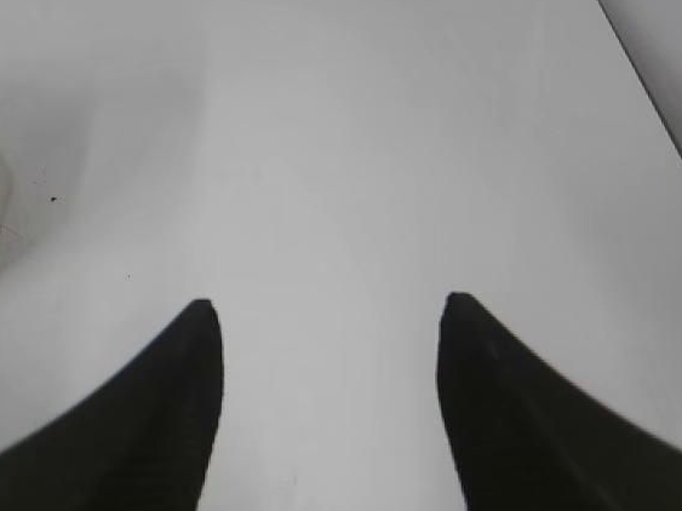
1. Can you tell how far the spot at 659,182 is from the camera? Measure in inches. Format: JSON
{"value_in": 16.6}
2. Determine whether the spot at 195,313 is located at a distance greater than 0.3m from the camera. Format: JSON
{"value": false}
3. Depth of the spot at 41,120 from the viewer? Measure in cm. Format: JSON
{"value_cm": 44.3}
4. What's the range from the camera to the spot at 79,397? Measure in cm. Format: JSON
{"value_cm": 33.2}
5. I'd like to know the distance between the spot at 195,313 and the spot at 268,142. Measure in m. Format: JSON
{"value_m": 0.339}
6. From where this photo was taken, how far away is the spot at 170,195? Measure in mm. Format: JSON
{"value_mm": 407}
